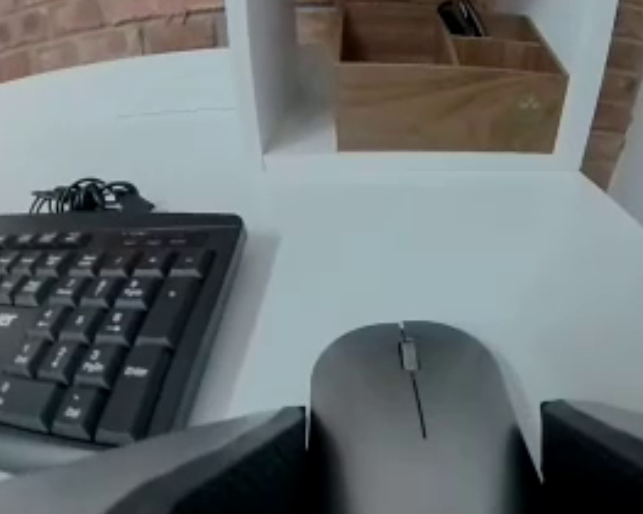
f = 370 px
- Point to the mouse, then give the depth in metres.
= (x=426, y=490), 0.08 meters
